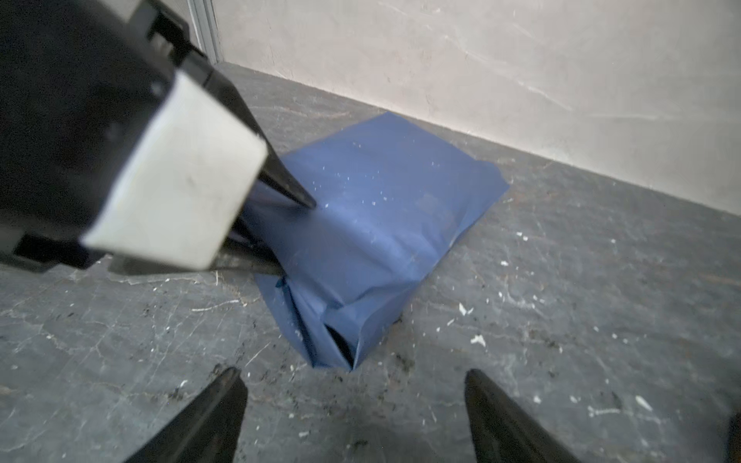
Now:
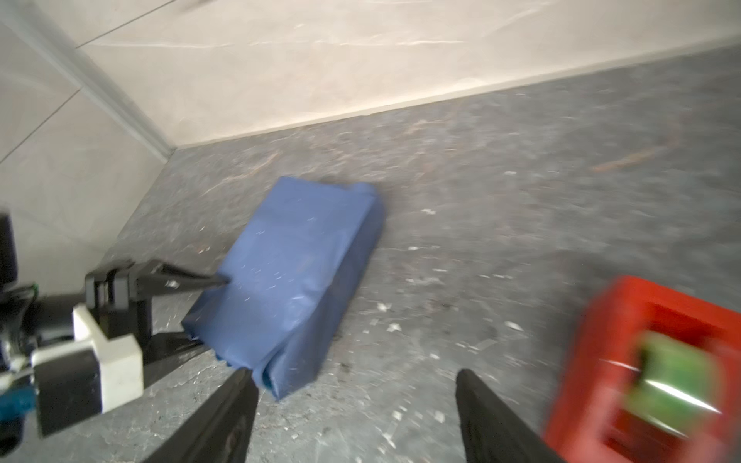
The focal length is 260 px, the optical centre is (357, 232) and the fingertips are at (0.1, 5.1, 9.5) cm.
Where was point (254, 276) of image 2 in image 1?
[341, 182]
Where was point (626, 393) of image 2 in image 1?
out of view
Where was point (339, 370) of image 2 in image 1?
[392, 363]
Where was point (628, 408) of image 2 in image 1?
out of view
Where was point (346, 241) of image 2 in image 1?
[476, 209]
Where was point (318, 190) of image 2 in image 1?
[431, 141]
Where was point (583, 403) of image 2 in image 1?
out of view
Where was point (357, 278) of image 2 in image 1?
[439, 261]
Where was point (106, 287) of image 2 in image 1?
[173, 48]
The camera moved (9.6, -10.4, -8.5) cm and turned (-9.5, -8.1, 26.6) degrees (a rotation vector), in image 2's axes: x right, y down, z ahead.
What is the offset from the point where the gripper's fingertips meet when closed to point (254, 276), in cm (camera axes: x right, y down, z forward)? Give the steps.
Same point in image 1: (341, 182)
Lens distortion: small
With the camera's turn undone = (341, 182) rotated by (9.5, 8.1, -26.6) degrees = (345, 142)
Shift in y = 142 - 276 = -134 px
Pixels from centre = 142 - 232 = -90 px
Depth = (focal length * move down - pixels from centre * move ahead) / shift = (260 * (-10.4) - (-90) * (-8.5)) / (-134) = (-2704 - 765) / (-134) = -3469 / (-134) = 25.9 cm
Right of the camera ≈ -10.2 cm
Down from the camera ≈ 4.1 cm
Offset = (right, down, depth) - fingertips = (-10.2, 4.1, 25.9) - (0.1, 5.1, 9.5) = (-10.3, -1.0, 16.4) cm
Between the fingers? no
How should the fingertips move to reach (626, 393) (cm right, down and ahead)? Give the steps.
Same point in image 1: out of view, so can't triangulate
Depth by eye ≈ 15.9 cm
Right of the camera ≈ 16.5 cm
Down from the camera ≈ 9.2 cm
Offset = (right, down, depth) - fingertips = (16.5, 9.2, 15.9) - (0.1, 5.1, 9.5) = (16.4, 4.1, 6.4) cm
Between the fingers? no
